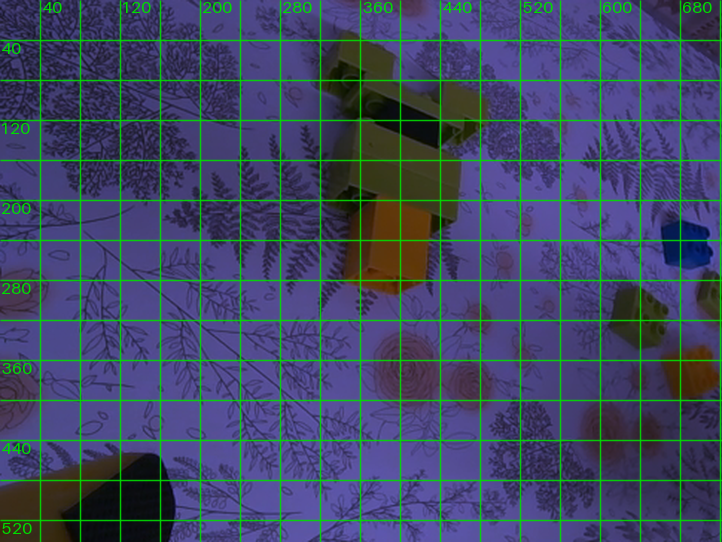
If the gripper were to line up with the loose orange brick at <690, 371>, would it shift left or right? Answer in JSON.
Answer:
{"result": "right"}
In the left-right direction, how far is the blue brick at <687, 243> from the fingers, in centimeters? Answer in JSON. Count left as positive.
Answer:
{"left_cm": -18.7}
